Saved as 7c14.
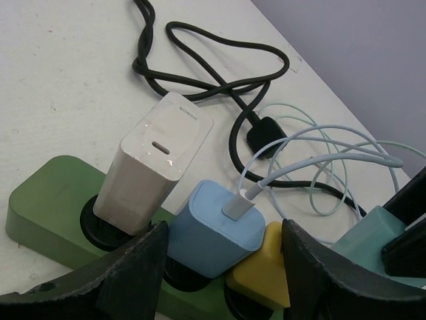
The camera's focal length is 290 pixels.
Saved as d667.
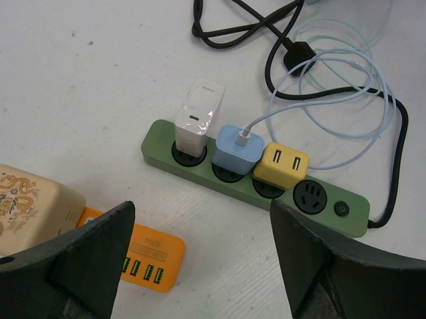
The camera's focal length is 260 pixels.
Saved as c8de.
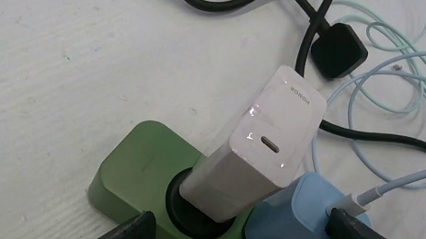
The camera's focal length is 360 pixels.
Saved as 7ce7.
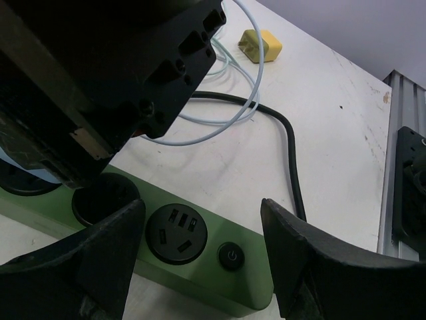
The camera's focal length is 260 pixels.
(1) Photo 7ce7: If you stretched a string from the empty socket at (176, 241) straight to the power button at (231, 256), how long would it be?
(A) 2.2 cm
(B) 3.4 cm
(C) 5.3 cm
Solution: B
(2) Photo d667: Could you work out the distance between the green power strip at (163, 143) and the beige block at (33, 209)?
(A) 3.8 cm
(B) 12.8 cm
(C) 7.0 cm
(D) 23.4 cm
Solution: B
